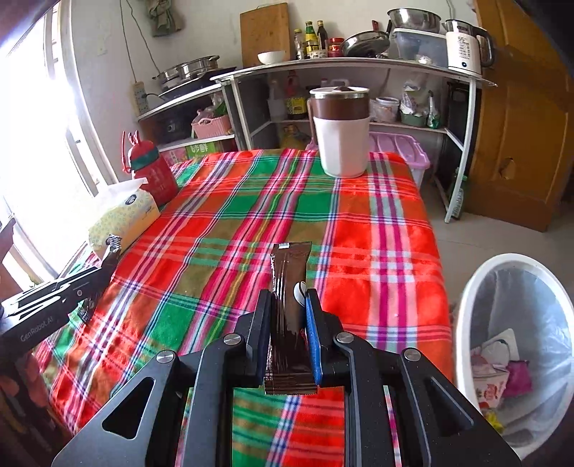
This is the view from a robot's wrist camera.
Guess how far the spot at pixel 163,335 is from the lens. A rough figure will do.
Answer: It's roughly 7 inches from the lens.
How far away does the cloth at 222,230 sit from the point where this was shot? A rough figure will do.
Answer: Approximately 11 inches.
In this picture, how far from the camera is the white trash bin at 463,313? A rough figure will do.
Answer: The camera is 6 inches from the white trash bin at 463,313.
How far is the spot at pixel 318,186 from where the picture was taken? A rough figure will do.
Answer: Approximately 12 inches.
What depth would a depth sensor at the camera report for the spot at pixel 353,345? A rough figure will do.
Answer: I'd say 3 inches.
What's the range from the camera to the spot at pixel 246,87? A rough figure will do.
Answer: The depth is 34 inches.
Which of the spot at pixel 236,102 and the spot at pixel 112,209 is the camera farther from?
Answer: I think the spot at pixel 236,102.
